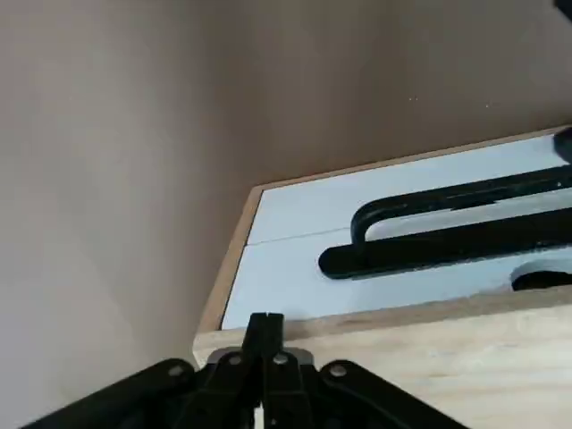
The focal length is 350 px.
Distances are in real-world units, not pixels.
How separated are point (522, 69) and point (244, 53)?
234 millimetres

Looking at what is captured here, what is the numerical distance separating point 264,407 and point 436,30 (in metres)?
0.307

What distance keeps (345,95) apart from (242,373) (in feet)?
0.867

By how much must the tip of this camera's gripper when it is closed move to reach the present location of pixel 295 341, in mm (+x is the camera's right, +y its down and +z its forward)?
(12, 6, 4)

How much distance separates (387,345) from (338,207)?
12.5cm

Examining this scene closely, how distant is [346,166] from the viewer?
0.336 meters

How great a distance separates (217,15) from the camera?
0.932 ft

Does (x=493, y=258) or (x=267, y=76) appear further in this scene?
(x=267, y=76)

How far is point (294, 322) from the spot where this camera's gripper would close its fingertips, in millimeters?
15

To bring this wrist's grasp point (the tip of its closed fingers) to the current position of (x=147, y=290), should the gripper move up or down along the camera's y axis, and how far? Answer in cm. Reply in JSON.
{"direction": "down", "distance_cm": 3.7}

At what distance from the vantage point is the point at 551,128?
30.4 cm

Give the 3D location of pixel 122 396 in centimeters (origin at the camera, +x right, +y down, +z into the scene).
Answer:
(-4.3, 4.7, 9.1)

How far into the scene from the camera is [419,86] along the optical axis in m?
0.299

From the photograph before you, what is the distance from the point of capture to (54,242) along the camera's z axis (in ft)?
1.310

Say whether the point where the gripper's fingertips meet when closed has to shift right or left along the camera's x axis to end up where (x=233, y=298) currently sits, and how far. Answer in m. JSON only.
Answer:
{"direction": "left", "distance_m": 0.022}

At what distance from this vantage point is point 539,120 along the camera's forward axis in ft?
1.000

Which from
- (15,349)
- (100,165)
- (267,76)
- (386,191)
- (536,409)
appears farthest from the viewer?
(15,349)

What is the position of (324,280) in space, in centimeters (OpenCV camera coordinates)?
(2.1, 3.3, 19.1)

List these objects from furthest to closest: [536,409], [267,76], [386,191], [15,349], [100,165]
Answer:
[15,349] > [100,165] > [267,76] > [386,191] > [536,409]

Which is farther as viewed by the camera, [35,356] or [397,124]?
[35,356]

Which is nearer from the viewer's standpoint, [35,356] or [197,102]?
[197,102]

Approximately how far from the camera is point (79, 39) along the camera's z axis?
0.299 meters

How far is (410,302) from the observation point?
16.3cm

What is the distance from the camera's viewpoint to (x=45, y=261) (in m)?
0.412

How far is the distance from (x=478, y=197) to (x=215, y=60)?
9.48 inches

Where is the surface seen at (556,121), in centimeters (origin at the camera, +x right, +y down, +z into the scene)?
(23.8, -8.6, 30.4)

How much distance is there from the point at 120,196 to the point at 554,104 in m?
0.422
